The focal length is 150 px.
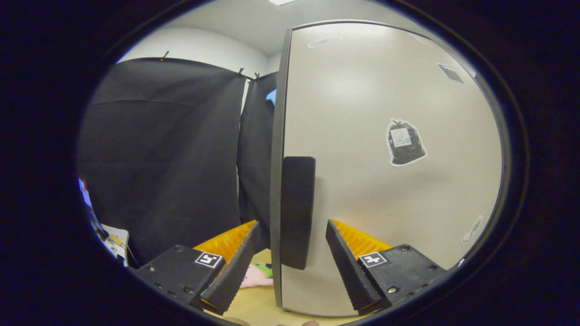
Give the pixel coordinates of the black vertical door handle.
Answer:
[297,208]

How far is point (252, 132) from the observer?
32.3 cm
